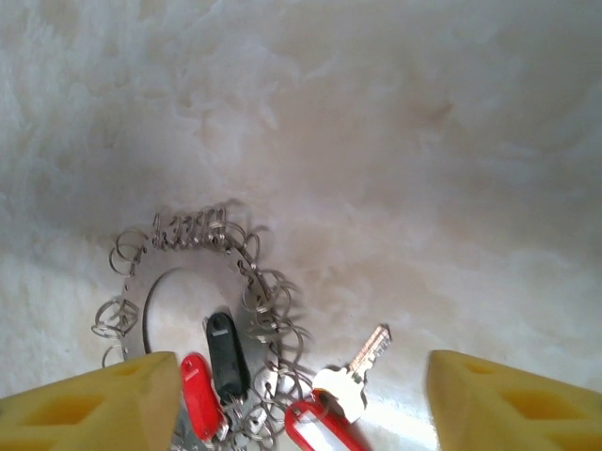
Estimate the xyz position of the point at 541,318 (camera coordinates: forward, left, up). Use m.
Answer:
(0.131, -0.086, -0.032)

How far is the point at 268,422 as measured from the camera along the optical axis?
19.6cm

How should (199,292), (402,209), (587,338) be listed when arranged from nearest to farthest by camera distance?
(587,338), (402,209), (199,292)

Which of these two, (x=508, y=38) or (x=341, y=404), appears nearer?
(x=508, y=38)

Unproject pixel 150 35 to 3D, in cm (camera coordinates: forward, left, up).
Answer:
(24.7, 10.1, 13.1)

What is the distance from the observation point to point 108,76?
0.275 meters

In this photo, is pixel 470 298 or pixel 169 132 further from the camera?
pixel 169 132

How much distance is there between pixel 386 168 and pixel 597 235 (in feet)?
0.258

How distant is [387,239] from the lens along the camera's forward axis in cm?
16.1

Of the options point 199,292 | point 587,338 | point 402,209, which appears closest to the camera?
point 587,338

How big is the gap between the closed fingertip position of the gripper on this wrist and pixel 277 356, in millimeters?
104

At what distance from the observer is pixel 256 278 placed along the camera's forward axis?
0.199 m

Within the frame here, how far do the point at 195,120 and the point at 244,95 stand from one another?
0.130 feet

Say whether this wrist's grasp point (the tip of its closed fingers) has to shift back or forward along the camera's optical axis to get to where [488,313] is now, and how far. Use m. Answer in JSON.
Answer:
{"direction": "forward", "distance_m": 0.047}

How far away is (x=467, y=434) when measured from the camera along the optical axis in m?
0.073

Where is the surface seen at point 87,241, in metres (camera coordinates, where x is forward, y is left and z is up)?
(0.291, 0.169, -0.009)

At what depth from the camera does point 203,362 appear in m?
0.222

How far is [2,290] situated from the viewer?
0.381m

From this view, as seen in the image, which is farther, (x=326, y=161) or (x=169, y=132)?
(x=169, y=132)

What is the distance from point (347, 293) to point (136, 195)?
0.169m

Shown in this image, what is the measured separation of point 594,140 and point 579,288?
0.165 ft

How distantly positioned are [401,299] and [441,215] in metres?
0.039

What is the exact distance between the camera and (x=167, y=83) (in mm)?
238

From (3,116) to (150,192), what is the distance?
259 millimetres

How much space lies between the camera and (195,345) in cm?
22.6

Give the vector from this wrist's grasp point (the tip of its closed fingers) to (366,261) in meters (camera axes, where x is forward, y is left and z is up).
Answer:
(0.073, -0.029, 0.021)

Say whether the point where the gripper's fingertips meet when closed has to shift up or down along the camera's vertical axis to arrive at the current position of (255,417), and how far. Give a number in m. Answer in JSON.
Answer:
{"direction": "down", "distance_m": 0.066}
